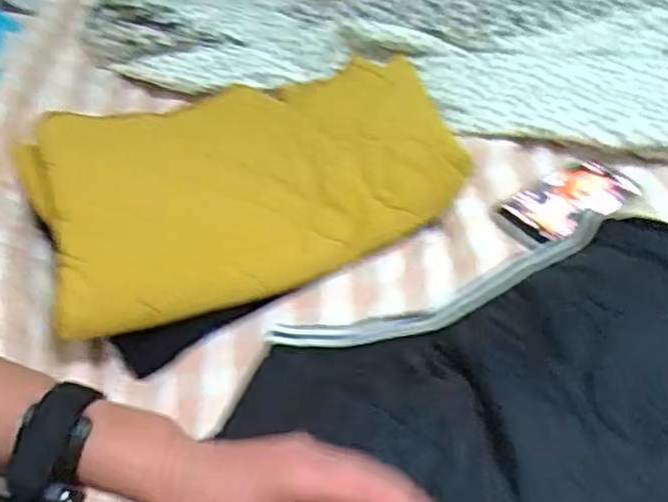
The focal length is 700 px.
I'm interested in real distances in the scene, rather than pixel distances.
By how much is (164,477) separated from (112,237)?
1.021 ft

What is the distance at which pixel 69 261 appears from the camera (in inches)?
25.06

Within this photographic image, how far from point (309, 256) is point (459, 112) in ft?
0.924

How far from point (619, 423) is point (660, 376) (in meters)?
0.041

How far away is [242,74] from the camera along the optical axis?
0.955 metres

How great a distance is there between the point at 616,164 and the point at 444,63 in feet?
0.828

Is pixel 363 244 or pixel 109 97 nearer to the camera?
pixel 363 244

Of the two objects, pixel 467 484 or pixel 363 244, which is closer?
pixel 467 484

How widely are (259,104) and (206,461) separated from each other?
53.8 centimetres

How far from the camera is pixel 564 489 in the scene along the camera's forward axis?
16.31 inches

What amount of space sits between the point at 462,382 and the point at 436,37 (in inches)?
21.34

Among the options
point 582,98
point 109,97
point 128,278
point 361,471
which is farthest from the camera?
point 109,97

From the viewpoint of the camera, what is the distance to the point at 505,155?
81.4 cm

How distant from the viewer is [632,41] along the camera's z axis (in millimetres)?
930

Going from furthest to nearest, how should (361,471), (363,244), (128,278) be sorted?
(363,244) → (128,278) → (361,471)

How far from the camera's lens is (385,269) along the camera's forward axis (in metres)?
0.696

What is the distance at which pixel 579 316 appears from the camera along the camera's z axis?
0.488 meters

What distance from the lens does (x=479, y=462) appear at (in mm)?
436

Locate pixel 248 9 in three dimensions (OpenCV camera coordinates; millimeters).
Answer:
(-136, -383, 1122)

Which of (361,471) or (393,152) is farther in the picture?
(393,152)

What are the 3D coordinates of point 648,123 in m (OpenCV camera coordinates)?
(0.351, -0.142, 0.766)

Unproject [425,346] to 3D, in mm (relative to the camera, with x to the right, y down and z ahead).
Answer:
(76, 79, 580)

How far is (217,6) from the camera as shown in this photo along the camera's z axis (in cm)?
110.4
